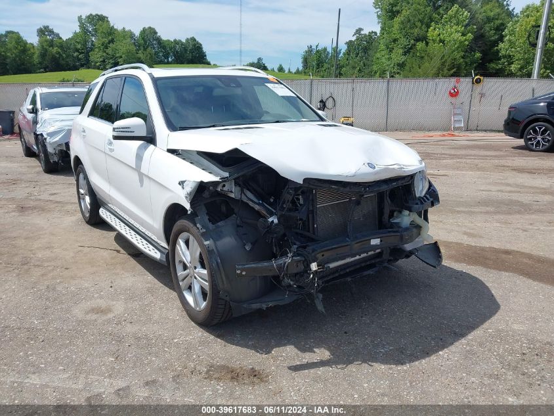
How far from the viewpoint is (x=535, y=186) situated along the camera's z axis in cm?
867

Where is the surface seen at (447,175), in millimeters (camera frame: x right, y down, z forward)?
(3513, -661, 9729)

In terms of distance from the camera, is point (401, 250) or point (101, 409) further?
point (401, 250)

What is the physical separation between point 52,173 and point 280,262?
893cm

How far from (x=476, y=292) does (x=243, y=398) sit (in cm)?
247

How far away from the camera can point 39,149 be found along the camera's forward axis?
10.4 m

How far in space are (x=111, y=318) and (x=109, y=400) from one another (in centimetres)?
112

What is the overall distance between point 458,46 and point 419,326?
56.0 meters

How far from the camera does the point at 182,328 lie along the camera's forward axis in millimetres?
3673

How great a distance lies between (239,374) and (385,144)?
2060 mm

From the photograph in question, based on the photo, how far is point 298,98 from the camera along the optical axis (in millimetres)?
5324

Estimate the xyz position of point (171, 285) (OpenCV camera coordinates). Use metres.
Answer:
(-0.99, 0.73, 4.47)

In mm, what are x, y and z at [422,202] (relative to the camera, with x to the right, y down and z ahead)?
(1181, -43, 3847)

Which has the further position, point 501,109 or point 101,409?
point 501,109

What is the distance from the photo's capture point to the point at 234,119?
14.4ft

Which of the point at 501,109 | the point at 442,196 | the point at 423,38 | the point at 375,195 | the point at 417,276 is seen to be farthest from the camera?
the point at 423,38

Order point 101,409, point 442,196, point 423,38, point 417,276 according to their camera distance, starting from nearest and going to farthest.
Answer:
point 101,409
point 417,276
point 442,196
point 423,38

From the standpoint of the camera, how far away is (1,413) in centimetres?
272

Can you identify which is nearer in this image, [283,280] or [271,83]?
[283,280]

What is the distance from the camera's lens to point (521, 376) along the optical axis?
9.81 feet

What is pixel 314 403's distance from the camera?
277cm

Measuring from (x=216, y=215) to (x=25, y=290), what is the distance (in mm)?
2237

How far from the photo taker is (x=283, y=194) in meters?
3.24
